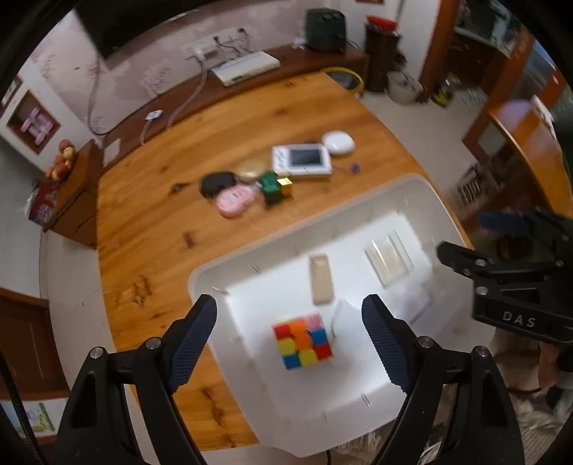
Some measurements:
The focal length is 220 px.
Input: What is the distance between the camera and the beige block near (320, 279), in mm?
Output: 247
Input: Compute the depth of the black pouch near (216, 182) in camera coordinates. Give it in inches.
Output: 12.6
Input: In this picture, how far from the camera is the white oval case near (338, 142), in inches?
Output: 13.1
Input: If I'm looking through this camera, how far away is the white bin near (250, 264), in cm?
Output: 25.6
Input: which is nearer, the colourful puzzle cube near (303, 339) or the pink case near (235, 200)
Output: colourful puzzle cube
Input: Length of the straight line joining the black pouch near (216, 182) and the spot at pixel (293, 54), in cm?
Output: 119.1
